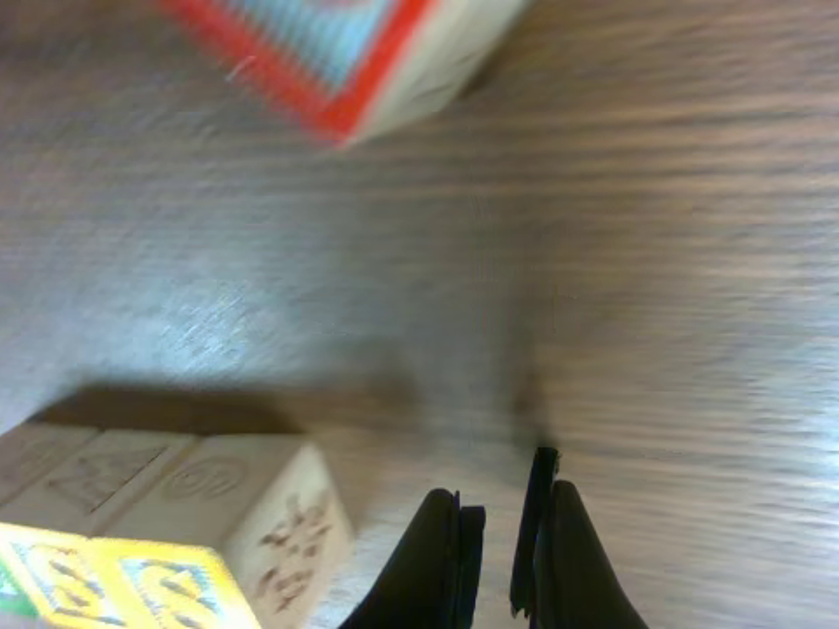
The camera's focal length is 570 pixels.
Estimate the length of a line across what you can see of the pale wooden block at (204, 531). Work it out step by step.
Real size ≈ 4.7 cm
Edge pixels: (105, 531), (350, 531)
Apparent size = 350 - 105 = 245 px
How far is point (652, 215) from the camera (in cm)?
7.8
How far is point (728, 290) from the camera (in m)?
0.08
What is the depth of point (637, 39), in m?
0.07
